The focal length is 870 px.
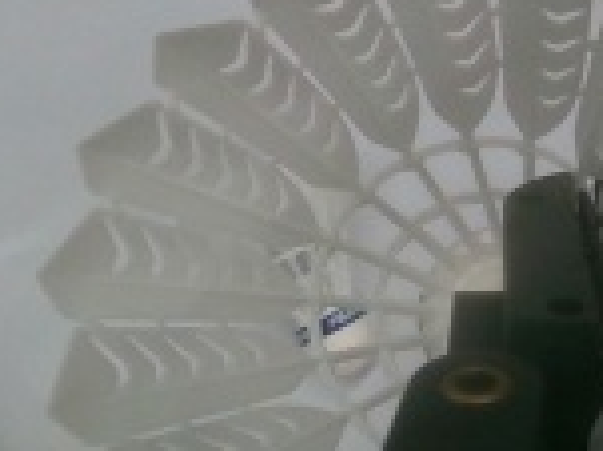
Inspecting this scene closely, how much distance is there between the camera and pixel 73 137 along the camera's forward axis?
1.119 feet

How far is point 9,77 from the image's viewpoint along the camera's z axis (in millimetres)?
348

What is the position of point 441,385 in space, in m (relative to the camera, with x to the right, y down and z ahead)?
(0.012, 0.013, 0.073)

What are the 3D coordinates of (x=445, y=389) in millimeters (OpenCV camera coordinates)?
(12, 14, 72)

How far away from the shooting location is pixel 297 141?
159 millimetres

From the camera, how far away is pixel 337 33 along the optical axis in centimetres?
15.2

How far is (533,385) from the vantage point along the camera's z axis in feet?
0.231

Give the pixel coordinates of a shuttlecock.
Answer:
[337,197]

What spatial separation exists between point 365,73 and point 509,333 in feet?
0.276

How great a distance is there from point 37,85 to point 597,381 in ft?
0.992

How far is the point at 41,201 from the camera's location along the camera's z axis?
0.333 meters

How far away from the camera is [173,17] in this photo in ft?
1.178

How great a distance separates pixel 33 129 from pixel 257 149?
205 millimetres

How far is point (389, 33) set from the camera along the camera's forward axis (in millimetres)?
155
